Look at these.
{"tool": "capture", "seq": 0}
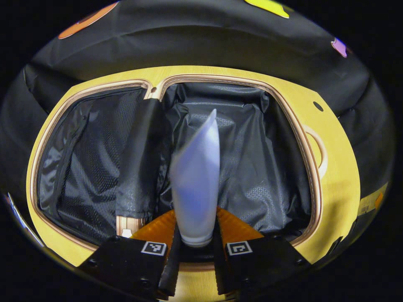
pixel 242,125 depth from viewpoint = 22.7 centimetres
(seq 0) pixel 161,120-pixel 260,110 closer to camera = pixel 161,120
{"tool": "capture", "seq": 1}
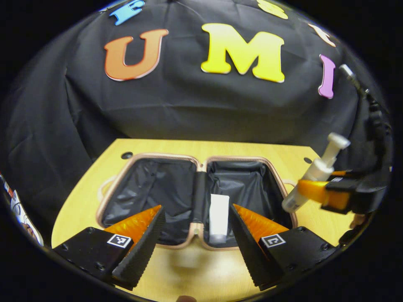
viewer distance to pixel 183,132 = 58.3 centimetres
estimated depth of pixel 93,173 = 35.4 centimetres
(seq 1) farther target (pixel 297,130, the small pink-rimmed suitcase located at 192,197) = pixel 297,130
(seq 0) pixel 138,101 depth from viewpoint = 18.7 centimetres
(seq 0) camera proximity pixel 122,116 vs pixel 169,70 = pixel 122,116
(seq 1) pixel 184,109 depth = 51.2 centimetres
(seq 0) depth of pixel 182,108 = 22.6 centimetres
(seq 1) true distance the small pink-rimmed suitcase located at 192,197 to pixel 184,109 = 38.5 centimetres
